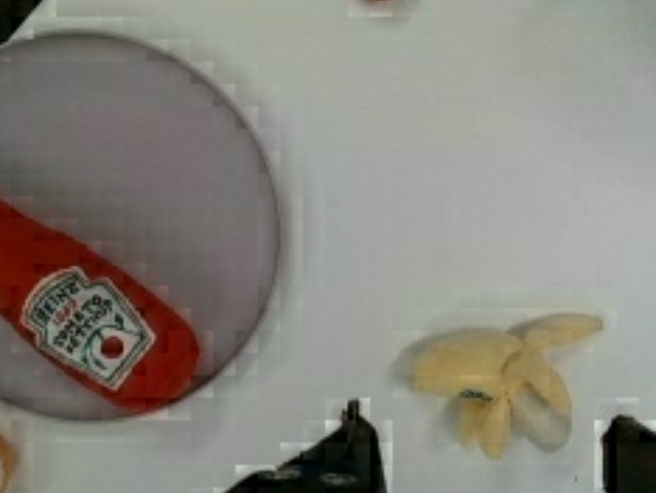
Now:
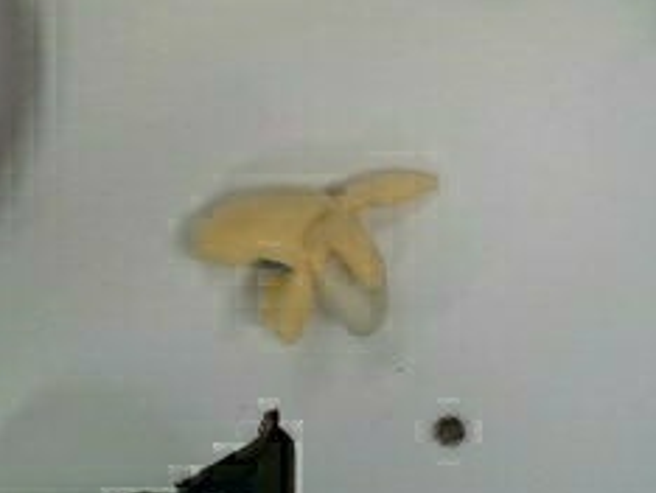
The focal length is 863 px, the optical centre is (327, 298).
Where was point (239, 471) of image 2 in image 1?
on the gripper
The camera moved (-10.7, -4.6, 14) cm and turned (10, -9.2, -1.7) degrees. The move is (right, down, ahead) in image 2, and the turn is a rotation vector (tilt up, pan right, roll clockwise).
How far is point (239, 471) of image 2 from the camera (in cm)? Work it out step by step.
In image 1: it moves with the camera, so can't triangulate
Depth ≈ 13.1 cm
